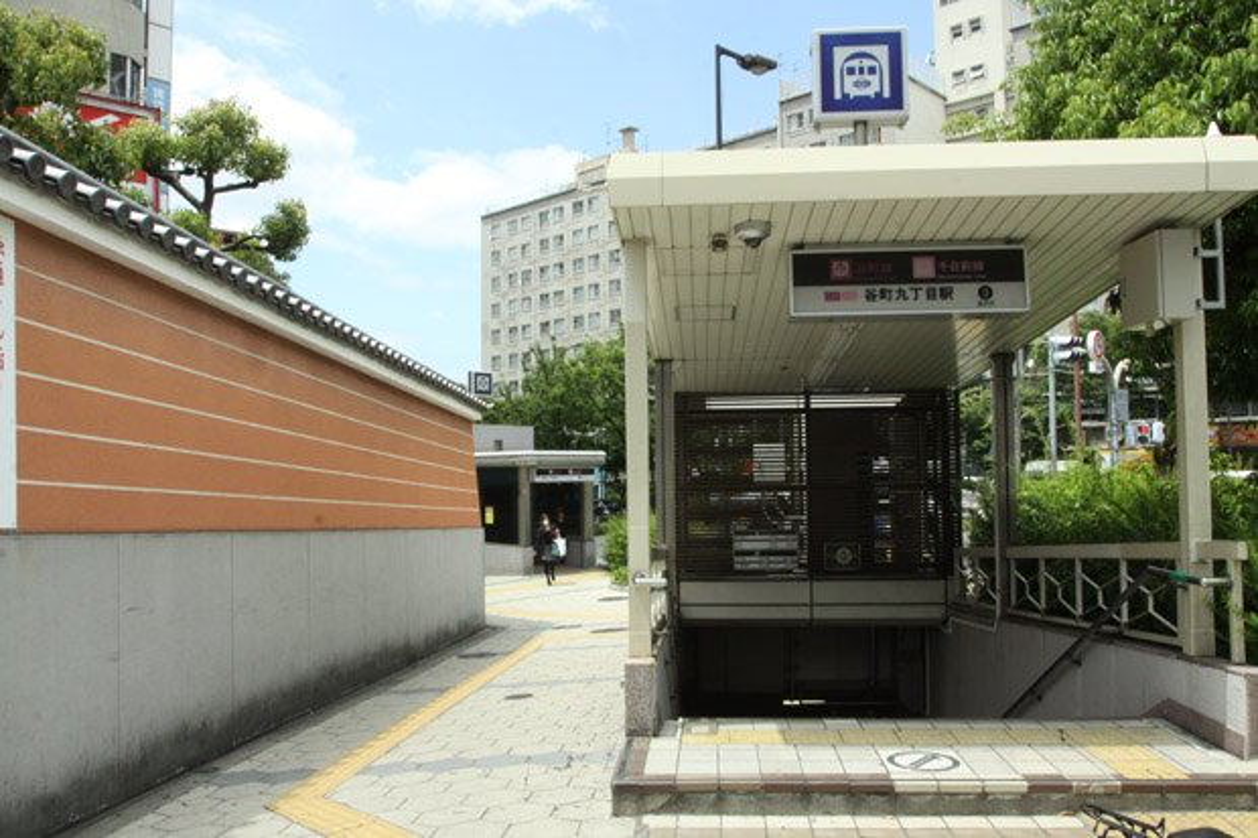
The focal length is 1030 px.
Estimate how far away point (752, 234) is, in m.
6.383
